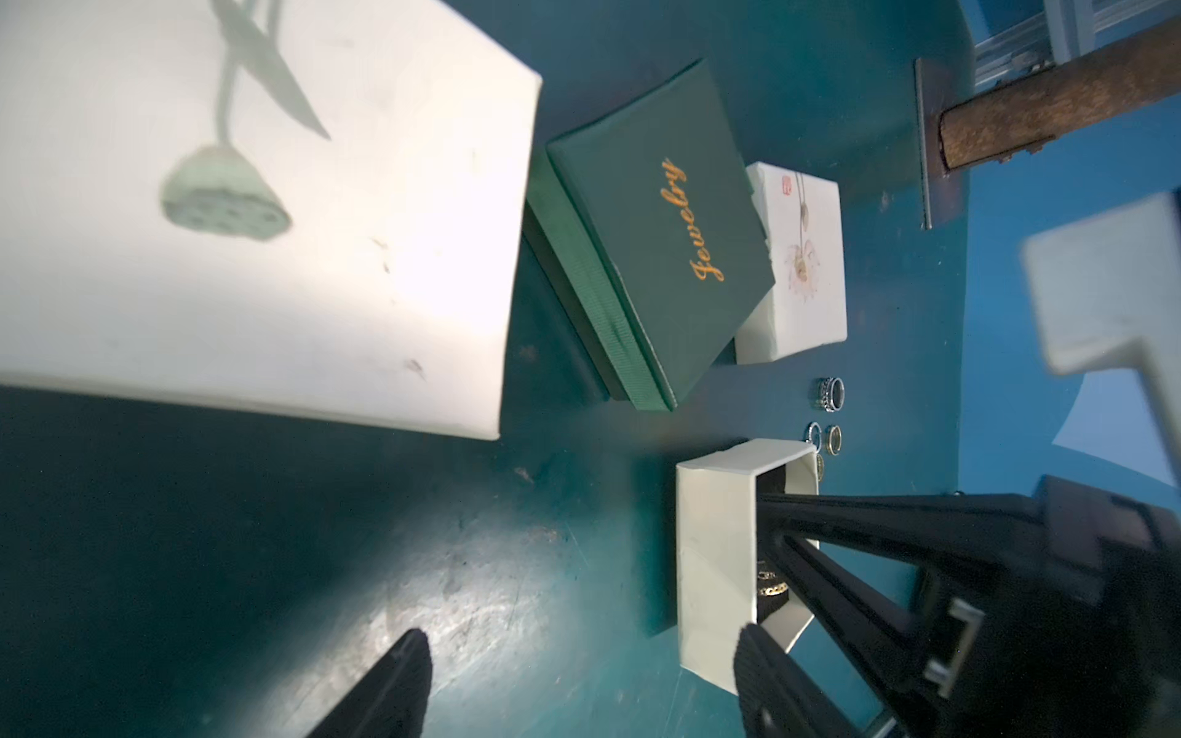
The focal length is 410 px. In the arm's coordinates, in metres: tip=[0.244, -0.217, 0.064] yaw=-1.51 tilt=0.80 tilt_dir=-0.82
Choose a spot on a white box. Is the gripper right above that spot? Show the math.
White box: at (256, 223)
Going straight down, the gripper lands at: (487, 554)
Offset right in the image ≈ -0.060 m
Offset up in the image ≈ 0.077 m
Image right, in the arm's axes = (cos(yaw), sin(yaw)) = (cos(-1.51), sin(-1.51)) = (0.061, -0.998)
Image up, in the arm's axes = (-sin(yaw), cos(yaw)) = (0.998, 0.061)
Move = offset right × image right + offset up × image up = -0.060 × (0.061, -0.998) + 0.077 × (0.998, 0.061) = (0.073, 0.065) m
Goal = tip + move = (0.244, -0.217) + (0.073, 0.065) = (0.317, -0.152) m
Length of the move = √(0.073² + 0.065²) = 0.098 m
Lined up (within 0.02 m)? 0.098 ≥ 0.02, so no
